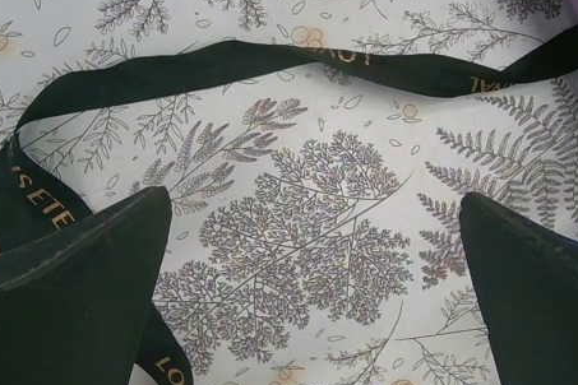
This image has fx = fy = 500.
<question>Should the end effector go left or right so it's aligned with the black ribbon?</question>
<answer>left</answer>
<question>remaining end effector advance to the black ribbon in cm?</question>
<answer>5 cm</answer>
